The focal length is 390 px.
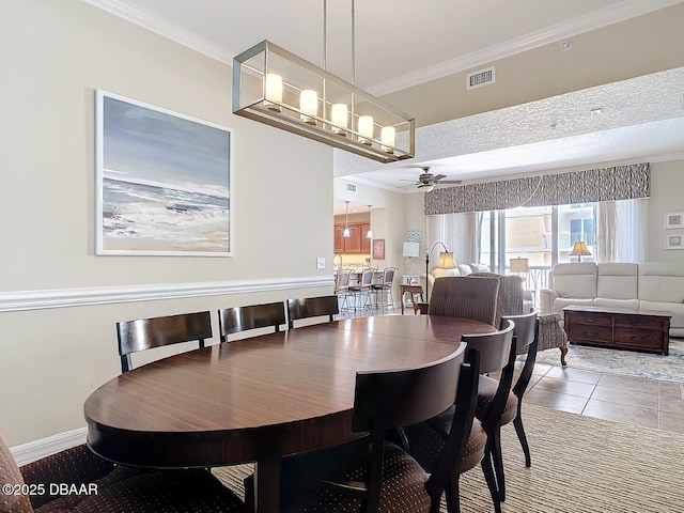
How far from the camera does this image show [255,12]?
8.77 feet

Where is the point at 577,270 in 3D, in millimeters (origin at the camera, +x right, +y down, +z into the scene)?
(4113, 252, 6855)

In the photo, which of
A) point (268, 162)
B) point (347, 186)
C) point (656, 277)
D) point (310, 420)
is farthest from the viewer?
point (347, 186)

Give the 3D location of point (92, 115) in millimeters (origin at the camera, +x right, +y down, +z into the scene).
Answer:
(-1555, -876, 2447)

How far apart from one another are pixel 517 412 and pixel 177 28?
333 centimetres

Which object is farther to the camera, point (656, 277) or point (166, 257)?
point (656, 277)

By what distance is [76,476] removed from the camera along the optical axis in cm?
128

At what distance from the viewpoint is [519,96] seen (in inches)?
123

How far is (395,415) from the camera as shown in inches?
40.4

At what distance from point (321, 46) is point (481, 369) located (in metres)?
2.74

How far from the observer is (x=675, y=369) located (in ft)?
13.8

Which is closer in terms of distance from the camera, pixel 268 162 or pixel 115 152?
pixel 115 152

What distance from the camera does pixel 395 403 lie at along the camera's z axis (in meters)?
1.02

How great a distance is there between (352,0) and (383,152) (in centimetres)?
95

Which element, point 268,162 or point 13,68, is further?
point 268,162

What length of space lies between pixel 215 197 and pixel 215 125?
57 centimetres

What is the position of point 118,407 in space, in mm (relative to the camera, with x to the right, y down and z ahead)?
(-632, 427, 1109)

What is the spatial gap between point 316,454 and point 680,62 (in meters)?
3.21

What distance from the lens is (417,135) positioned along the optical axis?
3.98 m

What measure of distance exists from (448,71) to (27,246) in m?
3.34

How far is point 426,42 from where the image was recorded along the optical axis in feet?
9.91

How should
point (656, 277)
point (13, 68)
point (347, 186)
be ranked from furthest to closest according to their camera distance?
1. point (347, 186)
2. point (656, 277)
3. point (13, 68)

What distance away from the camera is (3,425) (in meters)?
2.09
